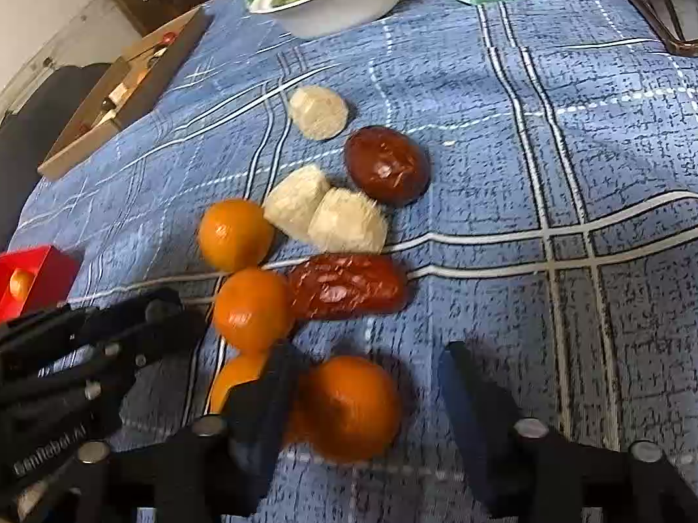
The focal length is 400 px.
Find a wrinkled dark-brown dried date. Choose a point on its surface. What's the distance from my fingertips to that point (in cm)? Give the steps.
Where the fingertips would meet: at (369, 355), depth ≈ 12.9 cm
Wrinkled dark-brown dried date: at (333, 285), depth ≈ 14.0 cm
Forward = object depth - fingertip depth = 14.0 - 12.9 = 1.1 cm
Right of the fingertips ≈ -1.2 cm
Down from the fingertips ≈ -2.2 cm
Distance = √(forward² + right² + down²) = √(1.1² + (-1.2)² + (-2.2)²) = 2.7 cm
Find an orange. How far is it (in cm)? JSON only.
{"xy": [235, 235], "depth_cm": 17.0}
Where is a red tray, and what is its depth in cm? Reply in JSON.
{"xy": [54, 270], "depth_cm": 26.2}
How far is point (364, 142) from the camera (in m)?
0.17
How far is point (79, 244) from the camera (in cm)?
30.8
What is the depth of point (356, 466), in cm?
12.0
